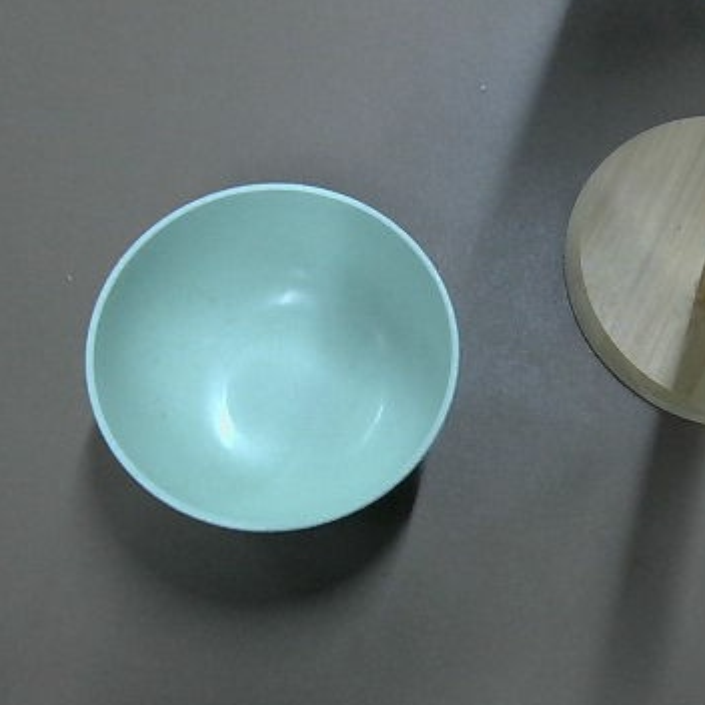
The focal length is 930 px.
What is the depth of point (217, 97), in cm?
42.6
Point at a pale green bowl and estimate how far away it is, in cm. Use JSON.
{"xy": [273, 341], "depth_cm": 38.7}
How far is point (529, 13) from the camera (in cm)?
45.2
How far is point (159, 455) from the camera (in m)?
0.345
